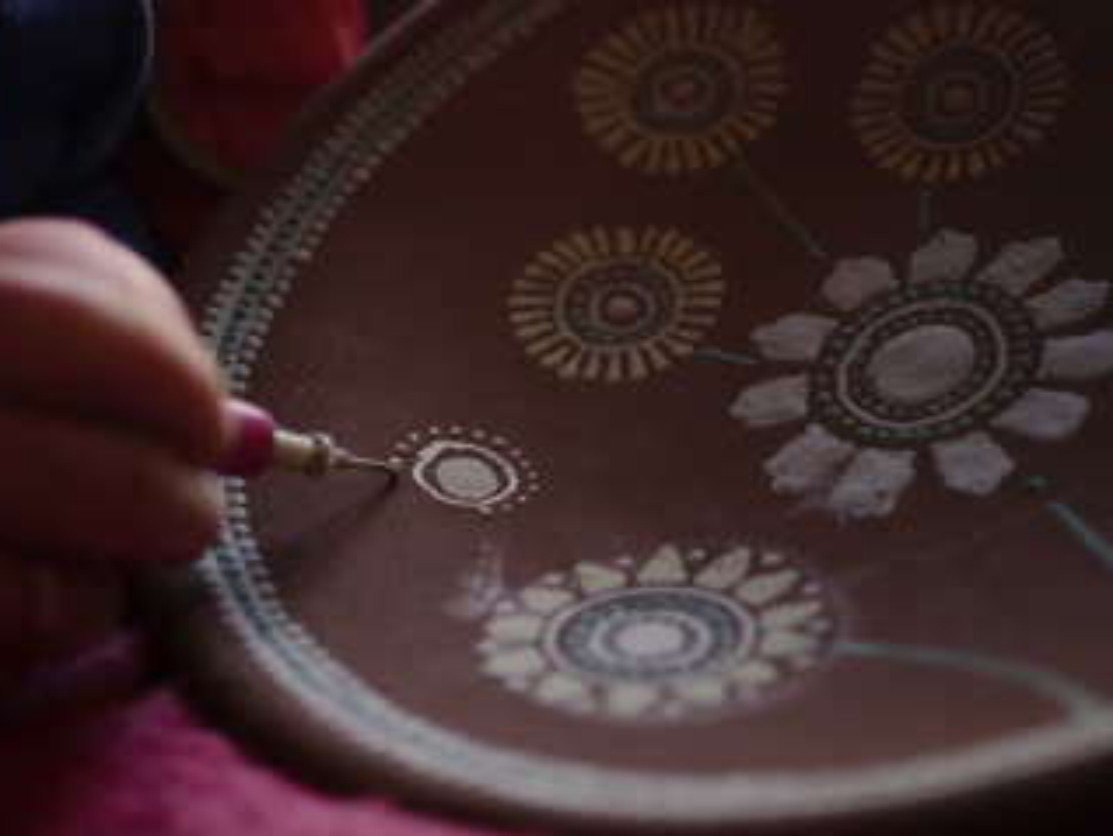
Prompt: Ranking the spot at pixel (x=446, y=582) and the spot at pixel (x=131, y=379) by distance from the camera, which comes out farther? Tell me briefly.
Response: The more distant is the spot at pixel (x=446, y=582).

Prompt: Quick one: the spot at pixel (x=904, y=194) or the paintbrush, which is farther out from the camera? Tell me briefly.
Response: That's the spot at pixel (x=904, y=194).

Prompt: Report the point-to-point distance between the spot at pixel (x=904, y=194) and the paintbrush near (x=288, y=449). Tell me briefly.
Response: ~185 mm

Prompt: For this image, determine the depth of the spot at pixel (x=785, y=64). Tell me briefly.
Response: Looks like 584 mm.

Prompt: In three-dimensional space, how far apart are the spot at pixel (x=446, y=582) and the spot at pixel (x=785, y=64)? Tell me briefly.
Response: Close to 179 mm.

